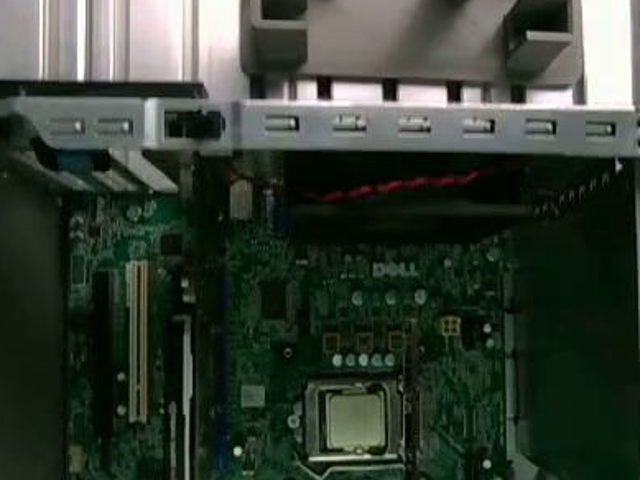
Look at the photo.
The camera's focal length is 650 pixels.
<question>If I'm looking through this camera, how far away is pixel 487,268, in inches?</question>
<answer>14.8 inches</answer>
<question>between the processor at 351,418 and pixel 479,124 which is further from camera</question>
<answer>The processor at 351,418</answer>
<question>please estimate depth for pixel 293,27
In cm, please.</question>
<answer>35.9 centimeters</answer>
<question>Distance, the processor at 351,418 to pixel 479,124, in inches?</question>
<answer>7.7 inches</answer>
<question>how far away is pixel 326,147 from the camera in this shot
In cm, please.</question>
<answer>22.0 centimeters</answer>
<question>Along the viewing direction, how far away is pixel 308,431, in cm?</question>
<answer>35.4 centimeters</answer>
